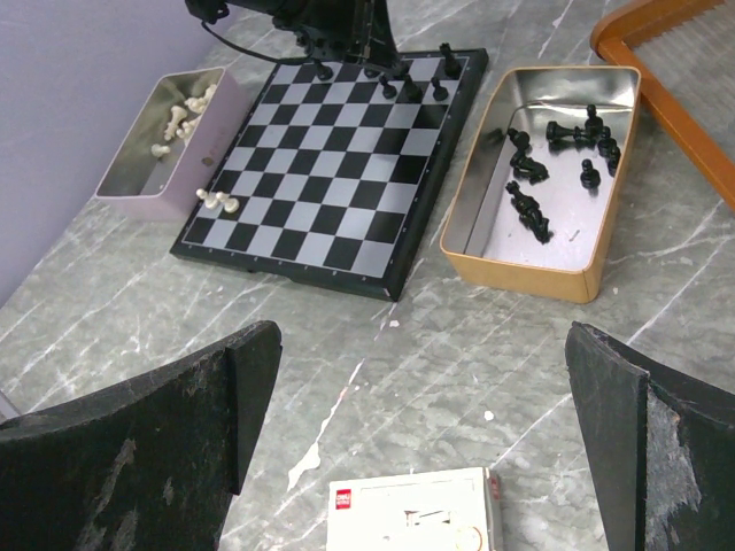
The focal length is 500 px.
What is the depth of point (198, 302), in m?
0.508
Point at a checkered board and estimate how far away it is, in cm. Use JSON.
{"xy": [332, 169], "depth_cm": 50.4}
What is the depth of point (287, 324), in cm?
45.7
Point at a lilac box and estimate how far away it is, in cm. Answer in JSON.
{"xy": [176, 171], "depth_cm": 54.0}
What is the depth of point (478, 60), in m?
0.508
